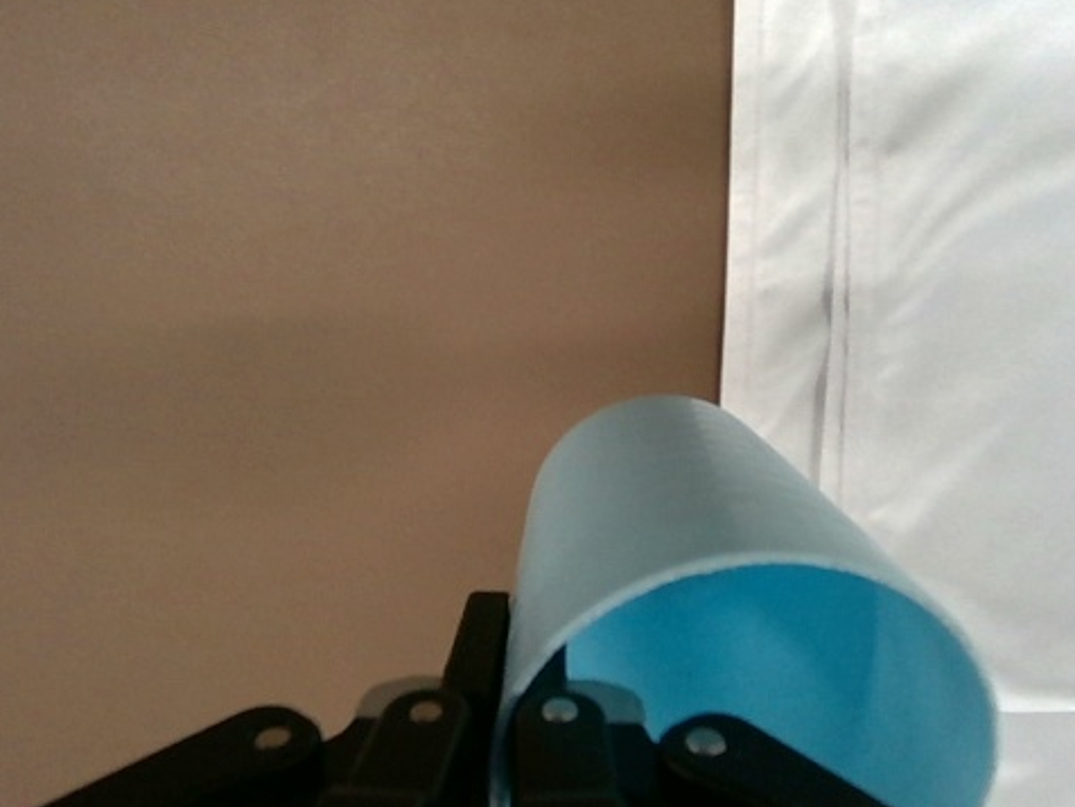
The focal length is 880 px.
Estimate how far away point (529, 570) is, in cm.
15.9
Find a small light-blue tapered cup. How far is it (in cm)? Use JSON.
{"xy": [714, 611], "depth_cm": 20.8}
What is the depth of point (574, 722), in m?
0.12
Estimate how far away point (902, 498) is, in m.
0.37
